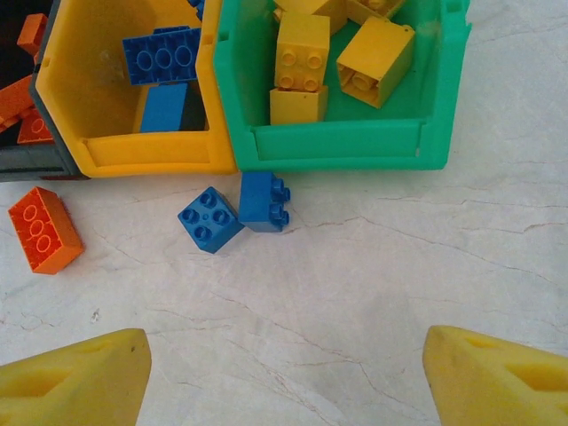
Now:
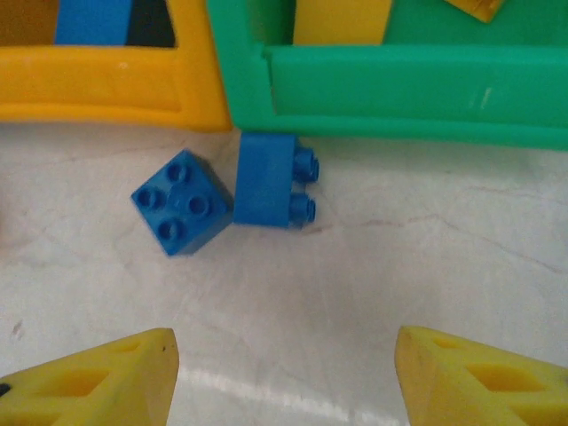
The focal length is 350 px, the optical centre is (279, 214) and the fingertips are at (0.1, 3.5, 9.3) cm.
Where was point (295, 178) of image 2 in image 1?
[272, 196]
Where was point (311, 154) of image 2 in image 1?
[281, 182]
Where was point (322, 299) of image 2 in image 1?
[295, 273]
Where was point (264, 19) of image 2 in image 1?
[252, 113]
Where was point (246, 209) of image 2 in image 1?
[245, 213]
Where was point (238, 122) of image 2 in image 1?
[240, 166]
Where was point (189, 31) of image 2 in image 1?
[215, 122]
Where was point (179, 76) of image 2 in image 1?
[209, 145]
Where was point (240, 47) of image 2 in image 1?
[239, 128]
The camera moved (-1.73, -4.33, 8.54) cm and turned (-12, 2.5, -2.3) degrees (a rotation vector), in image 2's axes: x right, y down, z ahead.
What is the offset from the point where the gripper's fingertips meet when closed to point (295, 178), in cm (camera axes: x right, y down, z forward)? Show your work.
Same point in image 1: (272, 196)
Lens distortion: small
Without the rotation = (272, 196) rotated by (12, -2.5, 2.3) degrees = (258, 120)
Disparity in y = 120 - 178 = -58 px
Pixels from centre = 120 - 214 = -94 px
Depth = (focal length * move down - pixels from centre * move ahead) / disparity = (350 * (-4.33) - (-94) * 8.54) / (-58) = (-1515.5 - (-802.76)) / (-58) = -712.74 / (-58) = 12.3 cm
Right of the camera = (x - centre x) * depth / focal length = (295 - 279) * 12.3 / 350 = 0.6 cm
Down from the camera = (y - centre y) * depth / focal length = (178 - 214) * 12.3 / 350 = -1.3 cm
Offset = (right, down, depth) - fingertips = (0.6, -1.3, 12.3) - (0.1, 3.5, 9.3) = (0.5, -4.8, 3.0) cm
Between the fingers? no
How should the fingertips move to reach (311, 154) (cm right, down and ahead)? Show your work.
Same point in image 1: (281, 182)
Lens distortion: small
Without the rotation = (281, 182) rotated by (12, -2.5, 2.3) degrees = (268, 105)
Disparity in y = 105 - 154 = -49 px
Pixels from centre = 105 - 214 = -109 px
Depth = (focal length * move down - pixels from centre * move ahead) / disparity = (350 * (-4.33) - (-109) * 8.54) / (-49) = (-1515.5 - (-930.86)) / (-49) = -584.64 / (-49) = 11.9 cm
Right of the camera = (x - centre x) * depth / focal length = (311 - 279) * 11.9 / 350 = 1.1 cm
Down from the camera = (y - centre y) * depth / focal length = (154 - 214) * 11.9 / 350 = -2.0 cm
Offset = (right, down, depth) - fingertips = (1.1, -2.0, 11.9) - (0.1, 3.5, 9.3) = (1.0, -5.5, 2.6) cm
Between the fingers? no
